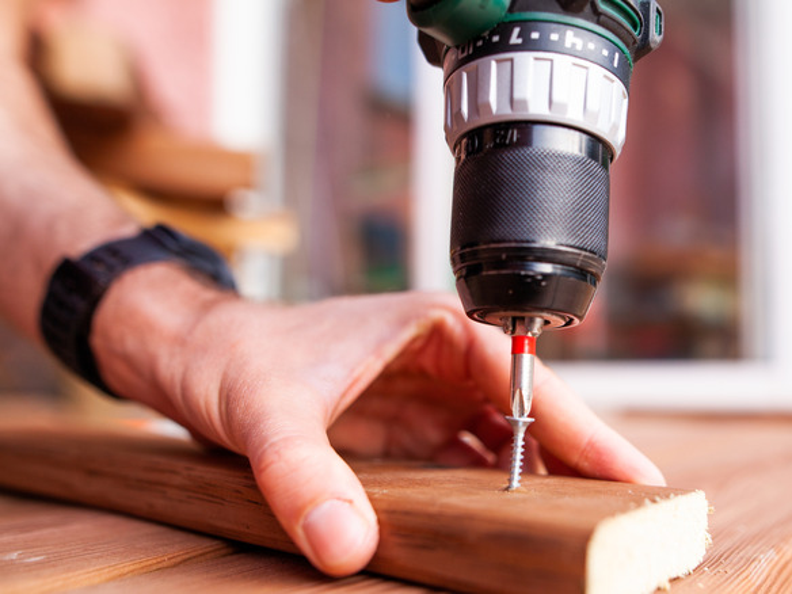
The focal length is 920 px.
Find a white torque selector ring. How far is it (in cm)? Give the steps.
Location: (536, 95)
Endpoints: (445, 90), (627, 101)
Size in the image = √((627 - 445)² + (101 - 90)²) = 182 px
Physical size ≈ 4.9 cm
Depth = focal length · physical size / size in the image = 920 · 4.9 / 182 = 24.8 cm
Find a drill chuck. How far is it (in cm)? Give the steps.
Location: (530, 223)
Endpoints: (525, 315), (536, 125)
Size in the image = √((536 - 525)² + (315 - 125)²) = 190 px
Physical size ≈ 5.2 cm
Depth = focal length · physical size / size in the image = 920 · 5.2 / 190 = 25.2 cm
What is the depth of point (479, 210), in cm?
24.9
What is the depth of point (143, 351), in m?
0.357
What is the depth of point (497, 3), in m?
0.246
